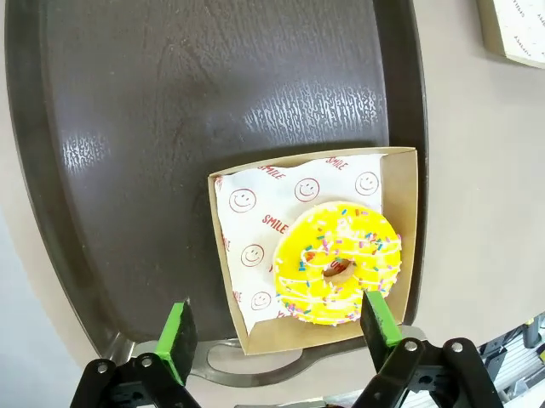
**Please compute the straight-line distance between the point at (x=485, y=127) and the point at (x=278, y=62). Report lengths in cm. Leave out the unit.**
18.4

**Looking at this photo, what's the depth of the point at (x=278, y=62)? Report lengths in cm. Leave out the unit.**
18.7

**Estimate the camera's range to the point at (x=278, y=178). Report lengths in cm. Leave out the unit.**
19.2

